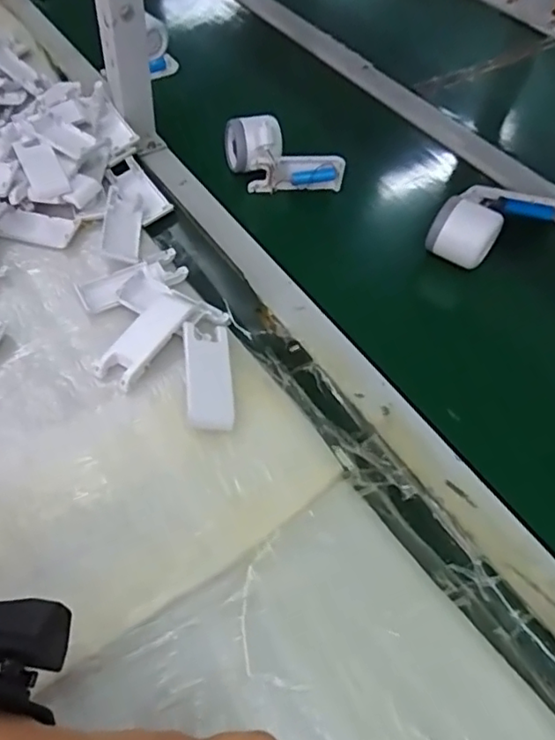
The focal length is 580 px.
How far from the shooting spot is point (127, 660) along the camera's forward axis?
36.2cm

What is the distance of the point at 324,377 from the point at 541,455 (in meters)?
0.222

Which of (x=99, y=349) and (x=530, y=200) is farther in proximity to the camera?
(x=530, y=200)

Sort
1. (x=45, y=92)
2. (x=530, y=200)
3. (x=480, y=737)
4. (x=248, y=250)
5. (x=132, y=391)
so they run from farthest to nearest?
(x=45, y=92) → (x=530, y=200) → (x=248, y=250) → (x=132, y=391) → (x=480, y=737)

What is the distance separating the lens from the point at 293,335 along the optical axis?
0.544 metres

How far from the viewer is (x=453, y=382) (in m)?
0.610

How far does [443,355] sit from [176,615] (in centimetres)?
37.6

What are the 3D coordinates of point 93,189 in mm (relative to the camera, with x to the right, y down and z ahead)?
(-196, -192, 601)

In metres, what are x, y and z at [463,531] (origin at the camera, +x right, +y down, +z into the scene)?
(0.133, 0.118, 0.445)

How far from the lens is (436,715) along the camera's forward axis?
0.369m

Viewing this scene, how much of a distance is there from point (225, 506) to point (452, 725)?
0.629 ft

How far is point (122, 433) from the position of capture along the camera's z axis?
45.1 cm

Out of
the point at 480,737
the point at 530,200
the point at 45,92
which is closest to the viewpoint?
the point at 480,737

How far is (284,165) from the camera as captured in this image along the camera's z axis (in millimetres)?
652

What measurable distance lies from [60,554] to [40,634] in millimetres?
137

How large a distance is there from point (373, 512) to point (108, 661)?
0.691 ft

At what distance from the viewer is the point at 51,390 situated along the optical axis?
0.475 metres

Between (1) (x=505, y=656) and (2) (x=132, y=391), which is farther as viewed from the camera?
(2) (x=132, y=391)

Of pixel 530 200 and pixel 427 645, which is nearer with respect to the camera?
pixel 427 645

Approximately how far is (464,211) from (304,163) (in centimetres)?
18.2

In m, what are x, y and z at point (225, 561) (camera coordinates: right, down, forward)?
(-0.038, 0.134, 0.404)

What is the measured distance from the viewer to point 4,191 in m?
0.577

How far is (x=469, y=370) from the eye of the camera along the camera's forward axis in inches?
23.93
